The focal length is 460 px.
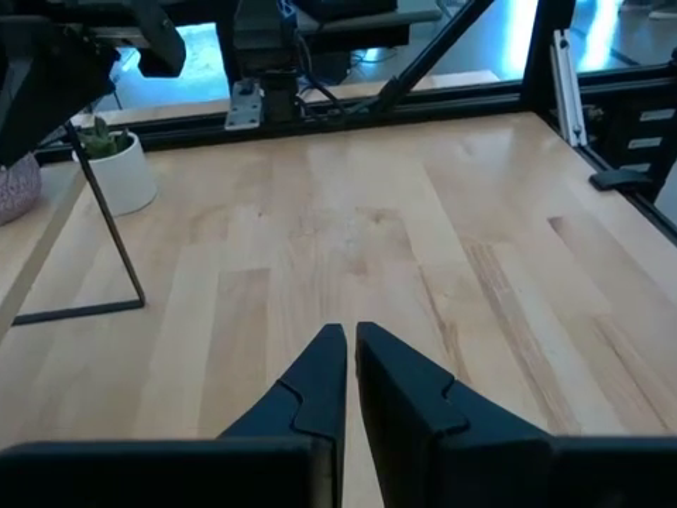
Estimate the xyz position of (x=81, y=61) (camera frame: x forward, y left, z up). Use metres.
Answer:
(0.237, 0.140, 0.105)

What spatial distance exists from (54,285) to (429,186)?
41.7 cm

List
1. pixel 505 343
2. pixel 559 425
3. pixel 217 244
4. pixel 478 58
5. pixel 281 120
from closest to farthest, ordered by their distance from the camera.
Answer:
pixel 559 425 < pixel 505 343 < pixel 217 244 < pixel 281 120 < pixel 478 58

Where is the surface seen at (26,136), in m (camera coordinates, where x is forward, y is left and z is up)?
(0.233, 0.169, 0.064)

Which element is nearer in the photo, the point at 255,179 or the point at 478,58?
the point at 255,179

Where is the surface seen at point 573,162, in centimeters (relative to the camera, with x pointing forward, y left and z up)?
(56.1, -27.6, 10.7)

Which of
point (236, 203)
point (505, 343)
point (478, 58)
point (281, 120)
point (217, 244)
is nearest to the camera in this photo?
point (505, 343)

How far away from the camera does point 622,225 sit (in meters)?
0.47

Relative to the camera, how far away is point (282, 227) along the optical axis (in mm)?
490

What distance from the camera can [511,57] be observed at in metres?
0.71

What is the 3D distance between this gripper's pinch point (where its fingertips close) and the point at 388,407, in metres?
0.03

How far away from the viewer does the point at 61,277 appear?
0.44 meters

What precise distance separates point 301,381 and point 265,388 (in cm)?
27.9

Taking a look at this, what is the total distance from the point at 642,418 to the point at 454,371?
11.9 cm

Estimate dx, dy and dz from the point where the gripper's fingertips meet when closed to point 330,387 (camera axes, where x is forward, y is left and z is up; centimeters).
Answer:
(-3.8, 0.3, -0.1)

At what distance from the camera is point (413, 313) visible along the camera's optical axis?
0.39 metres

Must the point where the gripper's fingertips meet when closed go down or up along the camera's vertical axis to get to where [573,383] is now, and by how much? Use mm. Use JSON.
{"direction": "down", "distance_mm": 71}

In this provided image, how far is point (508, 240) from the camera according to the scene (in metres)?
0.46

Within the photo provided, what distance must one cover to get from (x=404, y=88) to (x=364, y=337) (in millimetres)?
606

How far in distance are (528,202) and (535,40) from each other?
0.889 feet

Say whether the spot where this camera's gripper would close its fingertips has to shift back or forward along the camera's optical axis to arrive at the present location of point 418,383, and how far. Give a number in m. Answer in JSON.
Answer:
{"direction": "back", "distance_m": 0.035}

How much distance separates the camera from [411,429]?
0.223ft

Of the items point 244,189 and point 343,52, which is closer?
point 244,189

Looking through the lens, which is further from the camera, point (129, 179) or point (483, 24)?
point (483, 24)

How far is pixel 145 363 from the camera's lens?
35.9 centimetres

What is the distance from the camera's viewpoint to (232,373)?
1.145 ft

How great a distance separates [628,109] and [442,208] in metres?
0.39
